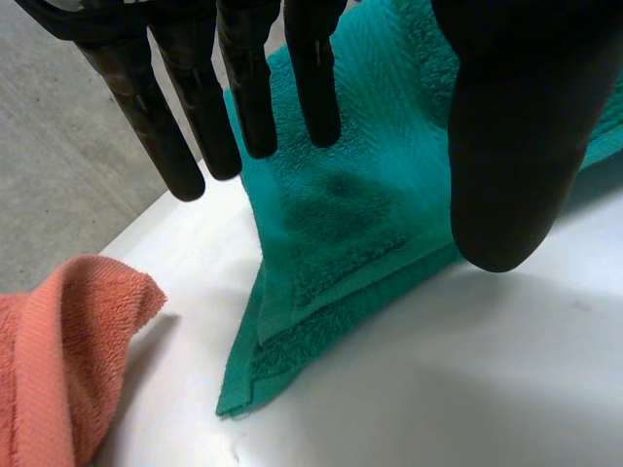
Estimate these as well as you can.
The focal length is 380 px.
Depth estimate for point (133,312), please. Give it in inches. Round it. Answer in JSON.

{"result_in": 7}

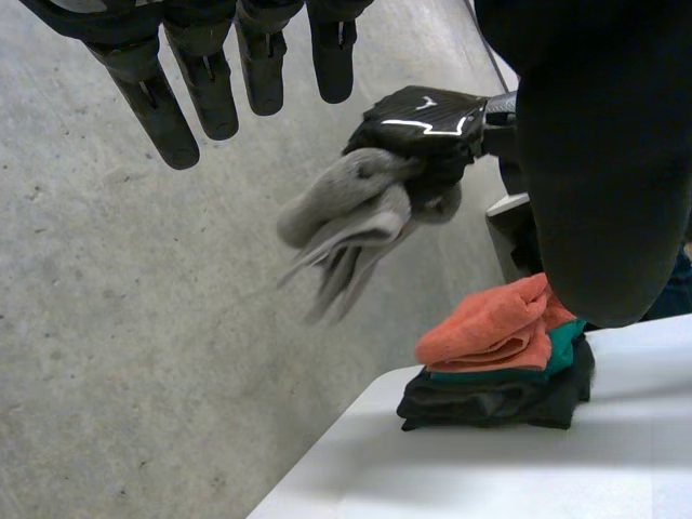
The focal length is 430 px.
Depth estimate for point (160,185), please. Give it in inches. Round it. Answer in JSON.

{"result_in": 29}

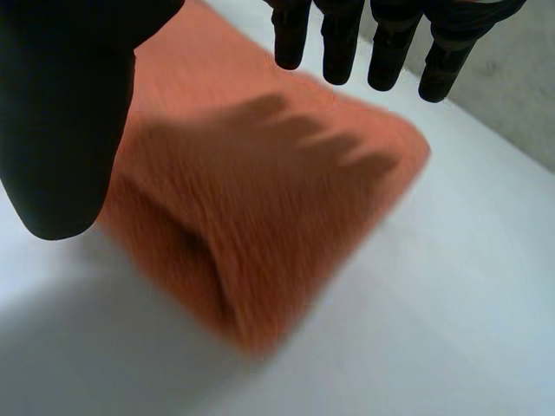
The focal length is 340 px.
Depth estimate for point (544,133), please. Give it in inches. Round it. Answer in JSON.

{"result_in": 21}

